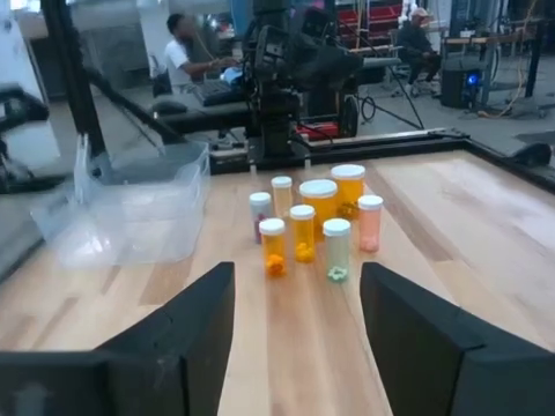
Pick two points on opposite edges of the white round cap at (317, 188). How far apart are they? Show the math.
Actual size ≈ 4.4 cm
Edge pixels: (300, 188), (337, 188)
Size in the image = 337 − 300 = 37 px
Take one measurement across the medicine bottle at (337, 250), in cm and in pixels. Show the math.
Actual size ≈ 6.8 cm
Edge pixels: (337, 218), (337, 281)
Size in the image = 281 − 218 = 63 px
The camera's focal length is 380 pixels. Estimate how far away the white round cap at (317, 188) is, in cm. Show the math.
Depth = focal length × actual size ÷ size in the image = 380 × 4.4 ÷ 37 = 45.2 cm
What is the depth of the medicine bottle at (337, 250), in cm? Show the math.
Depth = focal length × actual size ÷ size in the image = 380 × 6.8 ÷ 63 = 41.0 cm
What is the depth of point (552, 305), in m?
0.330
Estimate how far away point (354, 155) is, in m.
0.745
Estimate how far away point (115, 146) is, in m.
0.725
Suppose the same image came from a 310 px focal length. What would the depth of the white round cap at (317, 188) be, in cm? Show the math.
Depth = focal length × actual size ÷ size in the image = 310 × 4.4 ÷ 37 = 36.9 cm
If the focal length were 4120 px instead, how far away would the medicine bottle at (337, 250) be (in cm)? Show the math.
Depth = focal length × actual size ÷ size in the image = 4120 × 6.8 ÷ 63 = 444.7 cm
